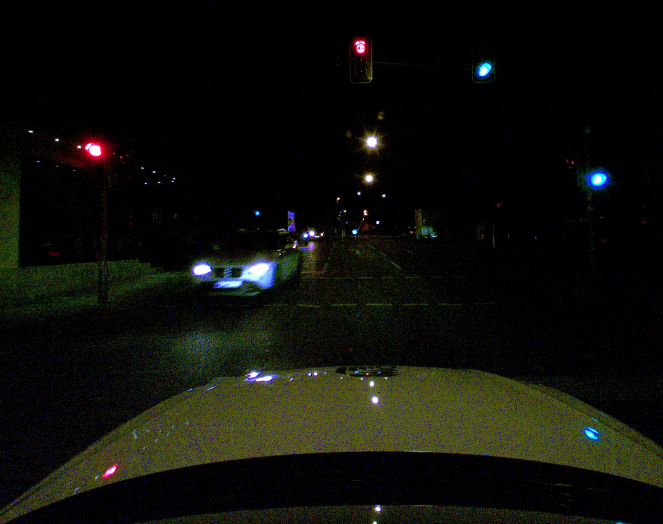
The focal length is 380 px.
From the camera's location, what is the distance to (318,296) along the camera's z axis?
8.46 metres

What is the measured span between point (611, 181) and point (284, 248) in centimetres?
2925

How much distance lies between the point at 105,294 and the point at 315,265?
8.11 meters

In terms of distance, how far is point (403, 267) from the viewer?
14.1 meters

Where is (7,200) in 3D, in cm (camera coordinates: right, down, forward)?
(-610, -117, 757)

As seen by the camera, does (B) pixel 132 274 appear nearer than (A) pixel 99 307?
No

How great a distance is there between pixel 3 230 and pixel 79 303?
6.14 ft

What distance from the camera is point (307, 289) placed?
9283 millimetres

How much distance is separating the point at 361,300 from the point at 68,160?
739cm

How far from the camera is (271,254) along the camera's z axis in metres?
8.89

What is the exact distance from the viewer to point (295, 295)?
852cm

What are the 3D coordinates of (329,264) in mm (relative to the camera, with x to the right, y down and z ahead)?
(-35, 81, 15462)

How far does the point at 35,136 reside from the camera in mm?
7289

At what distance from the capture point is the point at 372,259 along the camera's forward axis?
58.1 ft

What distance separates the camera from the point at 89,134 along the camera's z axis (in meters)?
9.48

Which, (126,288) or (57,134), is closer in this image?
(57,134)

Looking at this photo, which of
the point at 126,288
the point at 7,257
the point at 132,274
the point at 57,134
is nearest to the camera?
the point at 57,134

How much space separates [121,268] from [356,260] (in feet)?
30.3

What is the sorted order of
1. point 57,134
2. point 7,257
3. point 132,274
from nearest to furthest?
point 57,134 → point 7,257 → point 132,274

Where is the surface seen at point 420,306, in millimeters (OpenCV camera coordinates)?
(1709, 827, 7143)

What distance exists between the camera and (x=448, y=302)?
7465 millimetres

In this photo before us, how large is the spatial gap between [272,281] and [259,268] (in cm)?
40

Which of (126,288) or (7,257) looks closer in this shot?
(7,257)
